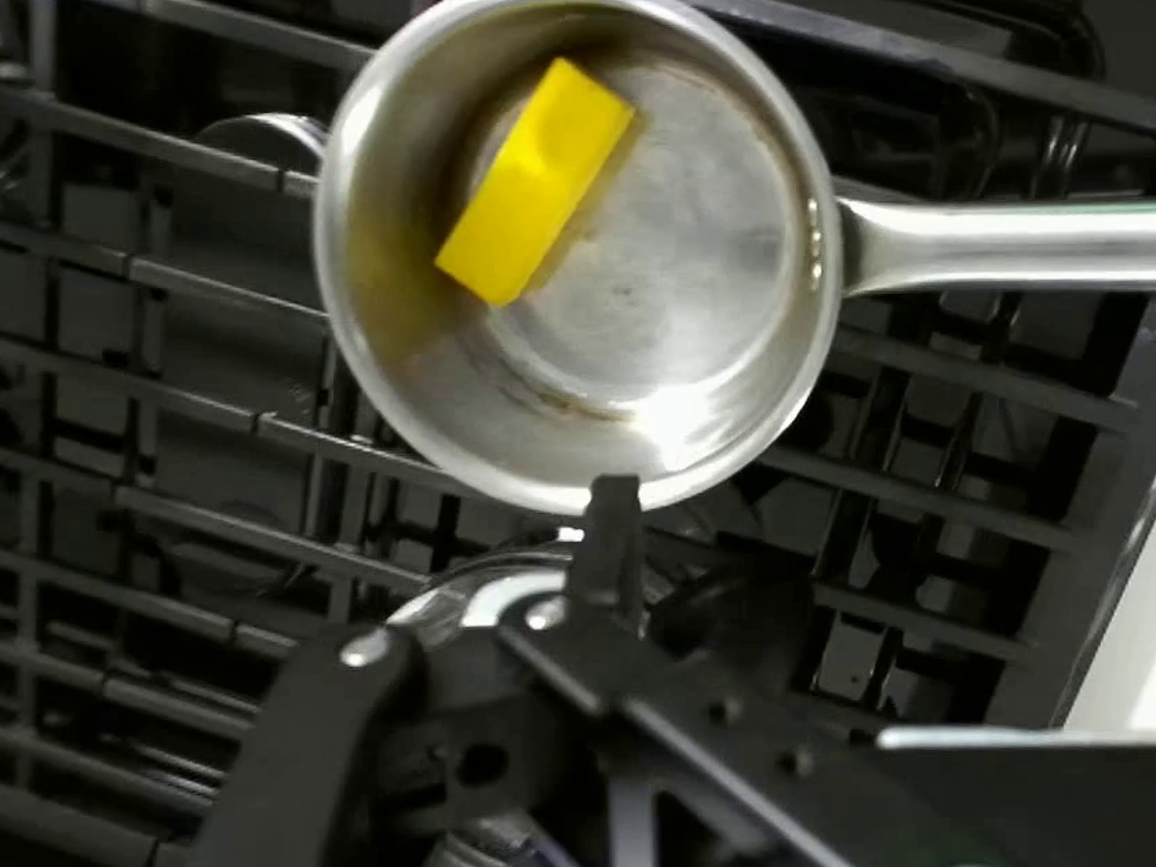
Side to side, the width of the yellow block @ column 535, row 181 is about 3.2 centimeters.
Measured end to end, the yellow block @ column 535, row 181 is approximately 8.3 centimeters.
